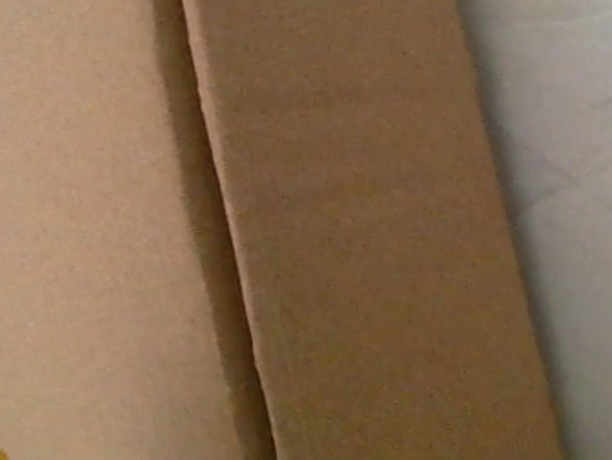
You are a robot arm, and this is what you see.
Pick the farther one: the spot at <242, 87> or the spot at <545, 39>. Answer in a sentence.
The spot at <545, 39> is more distant.
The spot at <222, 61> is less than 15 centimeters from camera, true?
yep
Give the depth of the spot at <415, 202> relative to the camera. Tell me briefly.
10.3 centimeters or so.
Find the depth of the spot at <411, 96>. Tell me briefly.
Around 10.5 centimeters.
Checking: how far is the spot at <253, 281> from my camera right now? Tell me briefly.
Estimated at 8.8 centimeters.
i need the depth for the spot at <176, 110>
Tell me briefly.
Close to 9.1 centimeters.
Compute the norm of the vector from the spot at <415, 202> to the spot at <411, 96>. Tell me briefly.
Approximately 1.6 centimeters.
